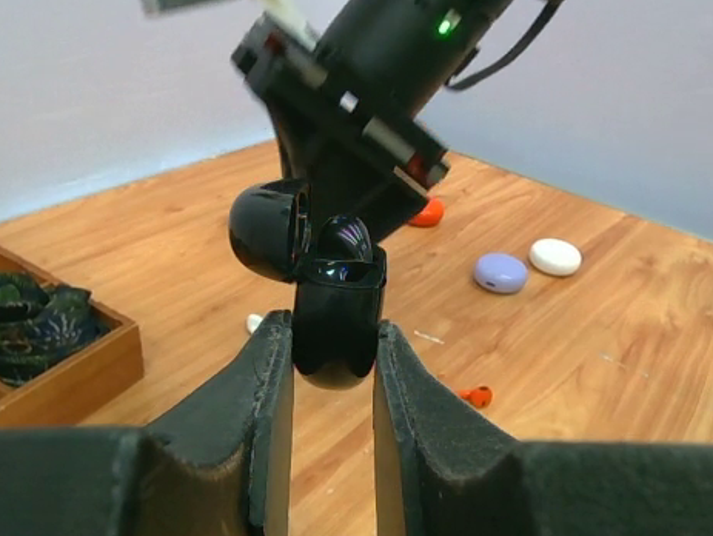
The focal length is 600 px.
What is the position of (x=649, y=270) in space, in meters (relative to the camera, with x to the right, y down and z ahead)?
(0.299, 0.002, 0.623)

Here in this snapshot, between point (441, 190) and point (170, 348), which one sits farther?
point (441, 190)

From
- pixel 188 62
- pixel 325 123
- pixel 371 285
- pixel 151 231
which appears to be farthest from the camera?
pixel 188 62

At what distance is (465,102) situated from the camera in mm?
928

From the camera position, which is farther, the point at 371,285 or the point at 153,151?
the point at 153,151

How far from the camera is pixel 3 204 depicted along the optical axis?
2.040ft

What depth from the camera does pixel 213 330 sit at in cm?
48.2

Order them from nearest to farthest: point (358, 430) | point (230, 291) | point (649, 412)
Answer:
point (358, 430)
point (649, 412)
point (230, 291)

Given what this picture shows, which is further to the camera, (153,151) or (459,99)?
(459,99)

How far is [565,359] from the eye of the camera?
0.489 metres

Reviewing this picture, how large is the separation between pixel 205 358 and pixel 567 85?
0.628 metres

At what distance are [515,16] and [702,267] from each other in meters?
0.422

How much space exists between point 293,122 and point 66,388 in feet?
0.778

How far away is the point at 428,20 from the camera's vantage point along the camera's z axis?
0.811 ft

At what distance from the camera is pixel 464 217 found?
691 mm

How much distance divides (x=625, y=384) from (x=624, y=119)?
449 millimetres

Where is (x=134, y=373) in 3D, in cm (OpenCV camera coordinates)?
(-15.6, 7.4, 41.8)

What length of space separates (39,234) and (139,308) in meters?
0.172

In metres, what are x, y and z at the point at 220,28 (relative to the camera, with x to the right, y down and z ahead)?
(-0.170, -0.300, 0.740)

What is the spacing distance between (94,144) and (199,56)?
0.171 metres

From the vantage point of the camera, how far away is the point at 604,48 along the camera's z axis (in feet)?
2.530

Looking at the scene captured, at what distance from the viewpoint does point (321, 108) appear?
244 millimetres

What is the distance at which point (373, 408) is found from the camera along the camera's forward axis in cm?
8.9
